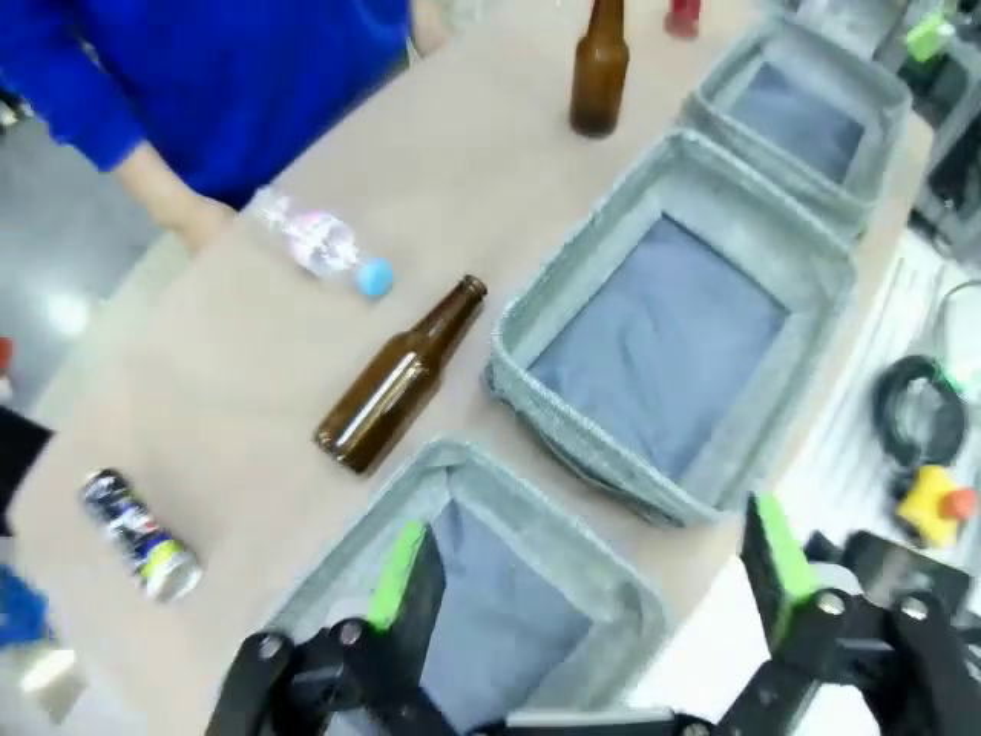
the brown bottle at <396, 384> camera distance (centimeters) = 42.9
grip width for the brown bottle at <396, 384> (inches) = 2.1
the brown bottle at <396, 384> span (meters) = 0.186
